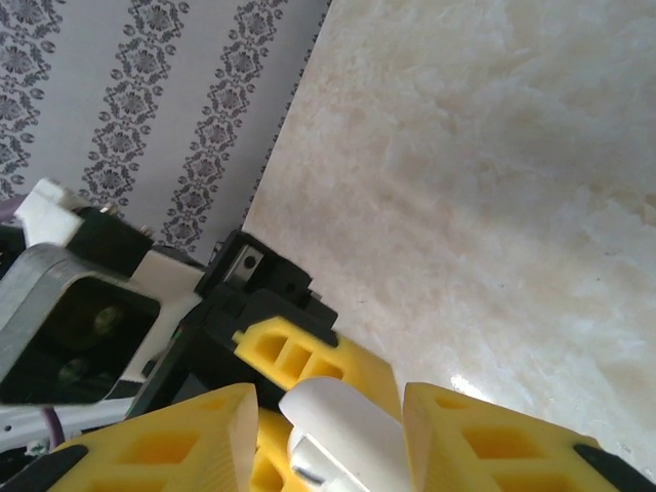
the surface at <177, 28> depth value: 56.4 cm
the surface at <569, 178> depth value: 31.5 cm
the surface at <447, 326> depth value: 37.5 cm
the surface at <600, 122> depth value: 30.5 cm
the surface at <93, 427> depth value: 57.2 cm
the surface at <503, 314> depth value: 33.8 cm
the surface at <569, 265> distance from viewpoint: 30.6 cm
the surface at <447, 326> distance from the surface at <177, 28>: 53.7 cm
